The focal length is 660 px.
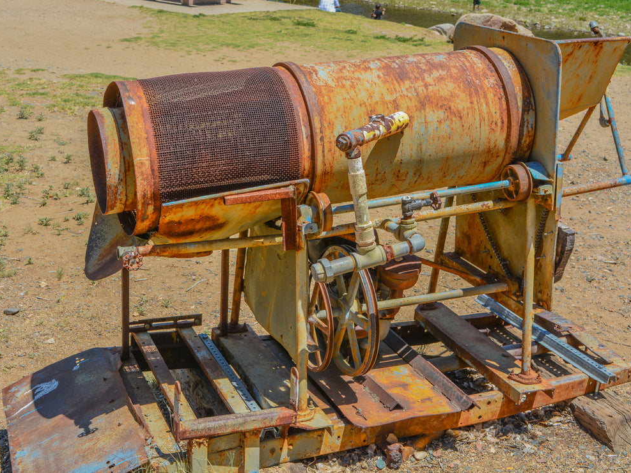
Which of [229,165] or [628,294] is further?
[628,294]

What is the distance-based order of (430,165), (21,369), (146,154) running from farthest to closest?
1. (21,369)
2. (430,165)
3. (146,154)

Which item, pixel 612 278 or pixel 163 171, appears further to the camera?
pixel 612 278

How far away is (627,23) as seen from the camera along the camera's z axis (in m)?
22.7

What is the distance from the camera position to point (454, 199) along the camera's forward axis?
498 cm

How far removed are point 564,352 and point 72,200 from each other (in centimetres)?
546

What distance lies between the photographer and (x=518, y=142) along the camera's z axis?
3.86 meters

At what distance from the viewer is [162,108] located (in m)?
3.18

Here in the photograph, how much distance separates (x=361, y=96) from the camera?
3491 millimetres

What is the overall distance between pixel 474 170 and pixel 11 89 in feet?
33.3

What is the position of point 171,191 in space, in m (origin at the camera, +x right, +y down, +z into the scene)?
(-0.68, -0.21, 3.15)

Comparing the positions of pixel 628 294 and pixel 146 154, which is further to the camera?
pixel 628 294

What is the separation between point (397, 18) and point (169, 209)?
21395 mm

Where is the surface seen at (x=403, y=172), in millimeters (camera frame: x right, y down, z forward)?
(490, -353, 3686)

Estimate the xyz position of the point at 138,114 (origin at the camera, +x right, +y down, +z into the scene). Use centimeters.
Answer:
(-83, -57, 312)

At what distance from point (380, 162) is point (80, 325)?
2.96 metres

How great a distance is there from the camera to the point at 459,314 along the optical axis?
566cm

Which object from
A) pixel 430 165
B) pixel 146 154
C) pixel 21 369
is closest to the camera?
pixel 146 154

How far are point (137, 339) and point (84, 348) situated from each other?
0.84 meters

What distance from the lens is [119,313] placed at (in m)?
5.43

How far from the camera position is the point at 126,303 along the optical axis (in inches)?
162

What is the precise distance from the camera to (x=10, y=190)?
759 centimetres

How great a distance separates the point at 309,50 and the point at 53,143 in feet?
24.6
